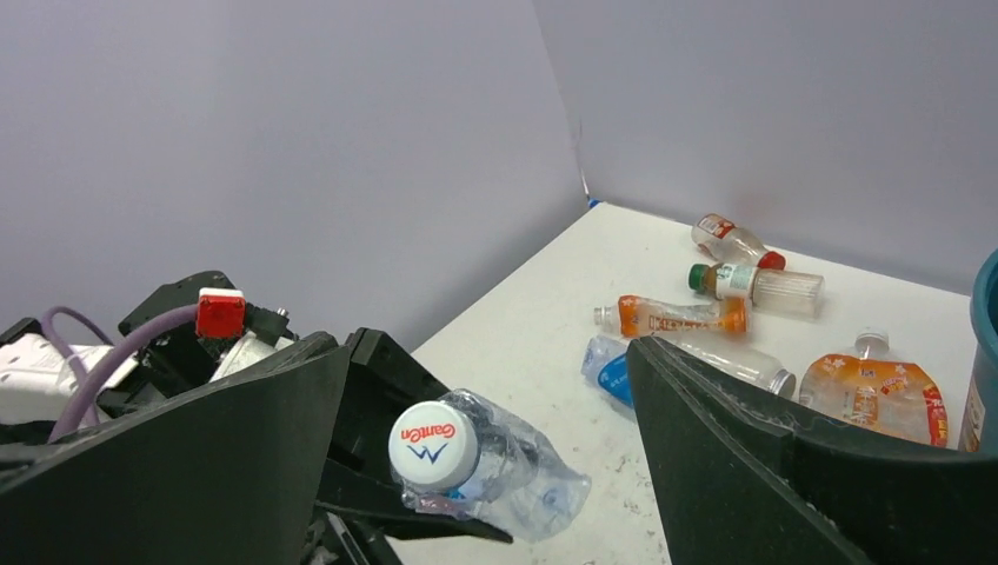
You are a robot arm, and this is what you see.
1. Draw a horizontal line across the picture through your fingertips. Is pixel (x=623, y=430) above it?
No.
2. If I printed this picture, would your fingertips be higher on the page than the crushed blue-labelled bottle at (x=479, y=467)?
Yes.
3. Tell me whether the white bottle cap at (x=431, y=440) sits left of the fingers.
Yes.
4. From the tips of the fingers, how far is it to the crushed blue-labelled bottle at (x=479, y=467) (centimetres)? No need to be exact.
~8 cm.
